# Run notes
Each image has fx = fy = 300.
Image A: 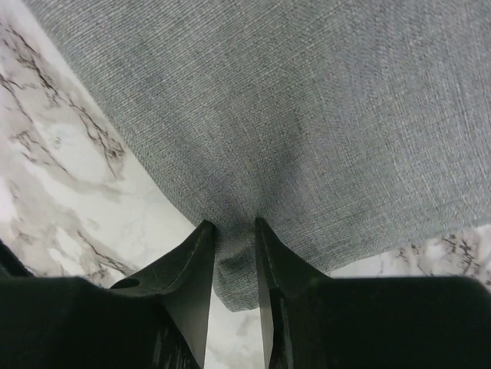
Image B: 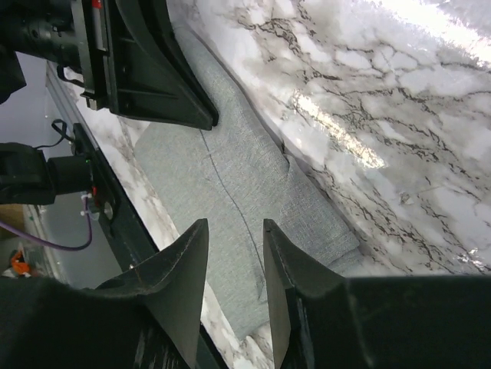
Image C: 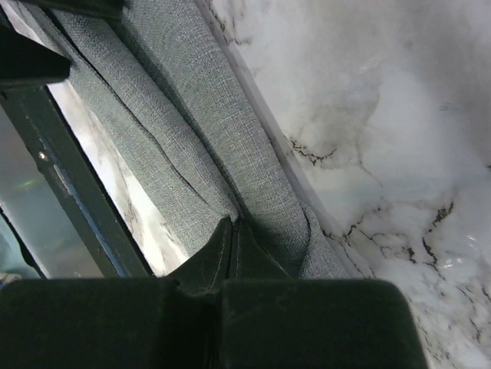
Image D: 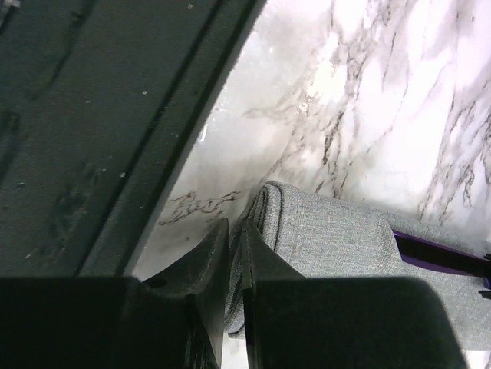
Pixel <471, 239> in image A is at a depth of 0.139 meters.
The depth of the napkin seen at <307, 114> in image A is 0.117 meters.
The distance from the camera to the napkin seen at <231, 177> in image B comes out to 0.264 meters.
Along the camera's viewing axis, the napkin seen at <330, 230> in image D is 0.157 meters out.
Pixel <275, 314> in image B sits 0.095 meters from the camera.
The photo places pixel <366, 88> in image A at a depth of 0.110 meters.
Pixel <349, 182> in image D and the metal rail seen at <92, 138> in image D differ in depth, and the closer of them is the metal rail seen at <92, 138> in image D.
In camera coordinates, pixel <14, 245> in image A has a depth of 0.193 meters.
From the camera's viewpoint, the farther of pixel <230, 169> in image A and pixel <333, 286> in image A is pixel <230, 169> in image A.
